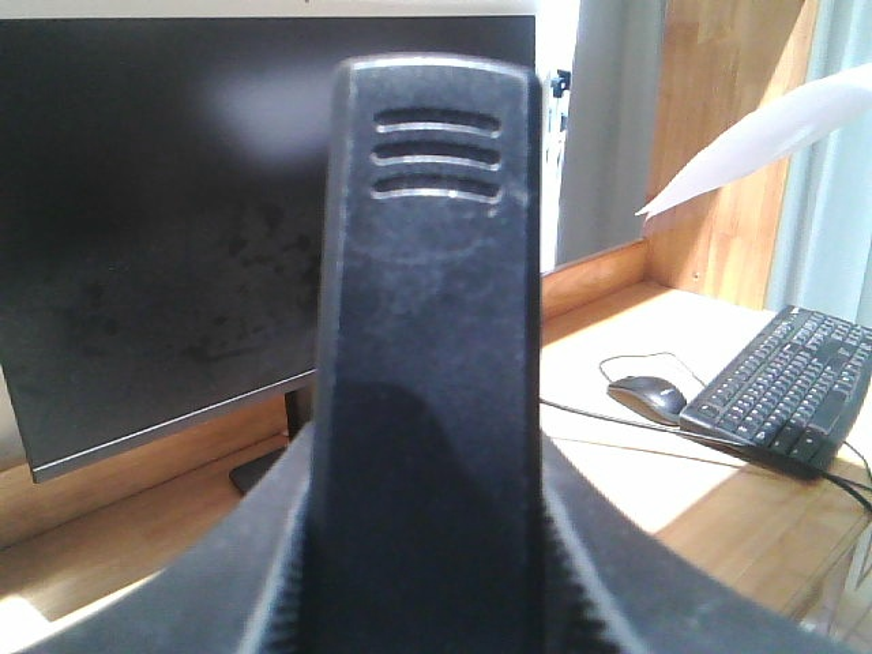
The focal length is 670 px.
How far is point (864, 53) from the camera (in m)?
0.947
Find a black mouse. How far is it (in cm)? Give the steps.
Pixel: (656, 398)
Opposite edges: (613, 381), (680, 408)
Size in the image = √((680 - 613)² + (408 - 381)²) = 72 px
Physical size ≈ 9.2 cm
Depth = focal length · physical size / size in the image = 670 · 9.2 / 72 = 85.6 cm
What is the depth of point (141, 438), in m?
0.534
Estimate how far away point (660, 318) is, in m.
1.119
